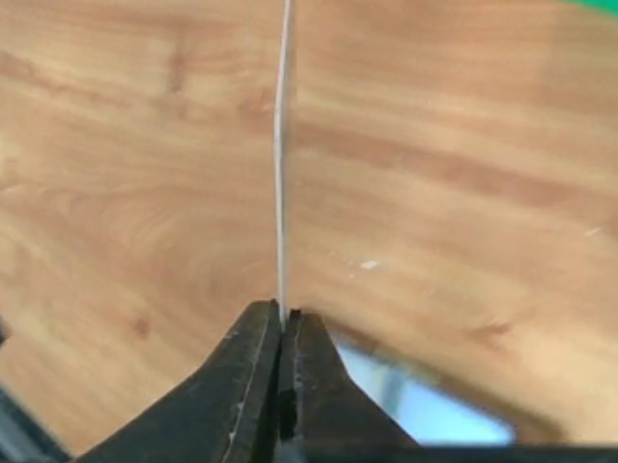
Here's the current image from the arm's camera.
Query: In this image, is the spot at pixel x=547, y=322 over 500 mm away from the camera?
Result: no
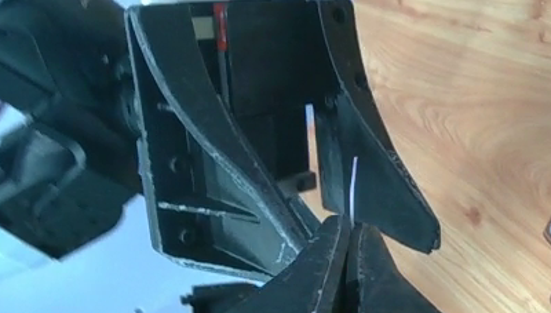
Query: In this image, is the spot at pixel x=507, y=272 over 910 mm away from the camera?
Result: no
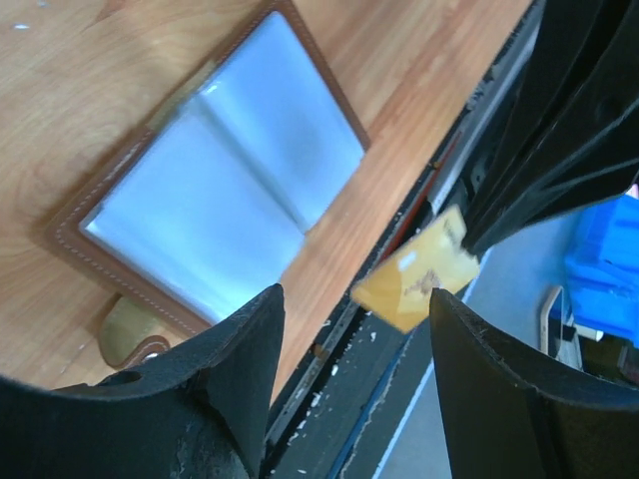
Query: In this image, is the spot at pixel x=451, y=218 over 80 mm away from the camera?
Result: yes
